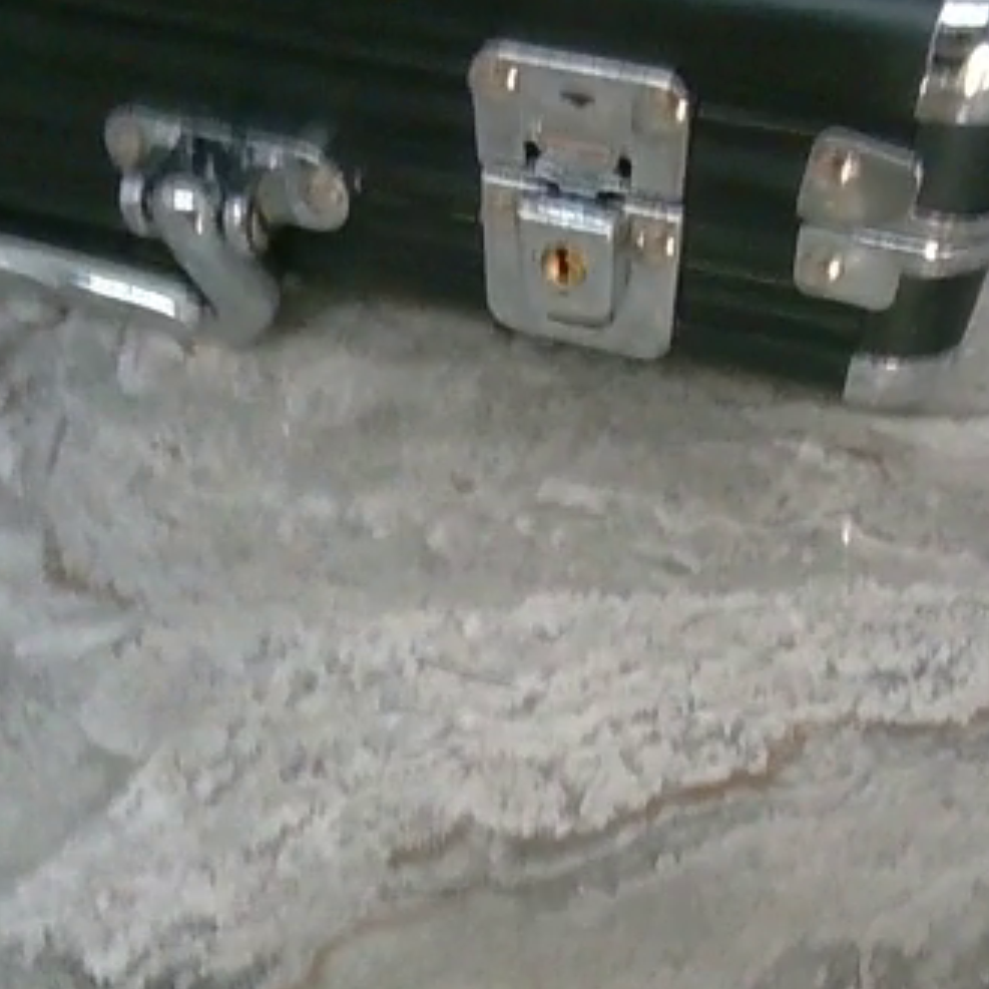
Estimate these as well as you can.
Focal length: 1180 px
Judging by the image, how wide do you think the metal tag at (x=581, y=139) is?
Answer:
Just about 26 mm.
